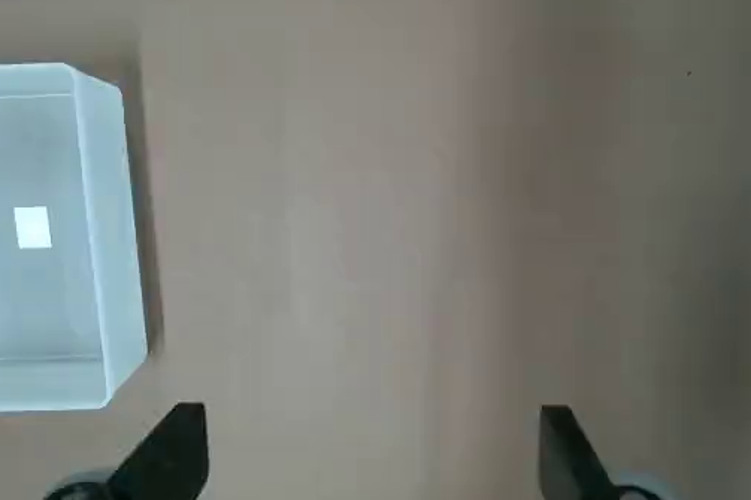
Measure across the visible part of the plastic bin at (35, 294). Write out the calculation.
Actual size ≈ 32.7 cm
Edge pixels: (36, 64), (36, 409)
Size in the image = 409 - 64 = 345 px
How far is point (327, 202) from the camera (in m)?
0.622
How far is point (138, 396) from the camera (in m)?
0.654
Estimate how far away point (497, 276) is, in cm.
63.2
